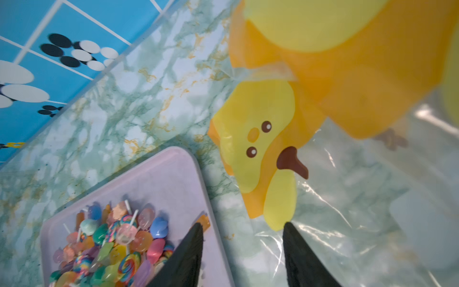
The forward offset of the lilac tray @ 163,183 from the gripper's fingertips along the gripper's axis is 0.093 m.
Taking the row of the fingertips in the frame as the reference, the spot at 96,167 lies above it.
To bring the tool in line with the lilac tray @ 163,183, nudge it left.
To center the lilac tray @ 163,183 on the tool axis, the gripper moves 0.095 m left and 0.047 m down.
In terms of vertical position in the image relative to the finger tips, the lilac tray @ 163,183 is further up.
